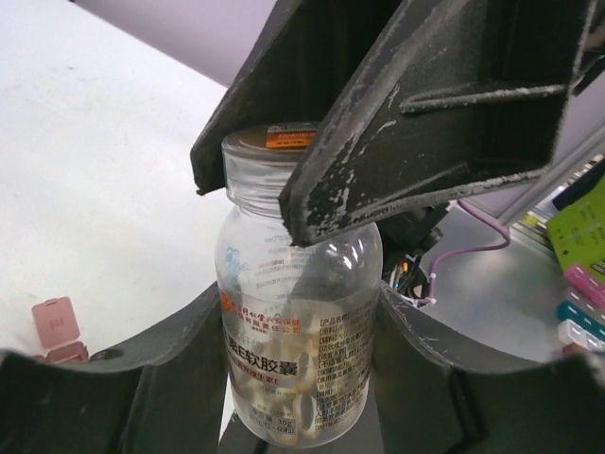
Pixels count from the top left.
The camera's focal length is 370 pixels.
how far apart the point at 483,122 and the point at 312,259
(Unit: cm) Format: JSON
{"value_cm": 6.4}

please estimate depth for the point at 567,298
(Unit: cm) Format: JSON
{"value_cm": 65.3}

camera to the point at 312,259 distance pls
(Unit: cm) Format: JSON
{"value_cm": 9.6}

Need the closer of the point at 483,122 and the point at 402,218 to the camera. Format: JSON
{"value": "point at 483,122"}

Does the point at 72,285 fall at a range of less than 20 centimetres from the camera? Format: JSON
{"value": false}

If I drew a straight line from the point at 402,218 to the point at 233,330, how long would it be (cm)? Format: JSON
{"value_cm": 34.9}

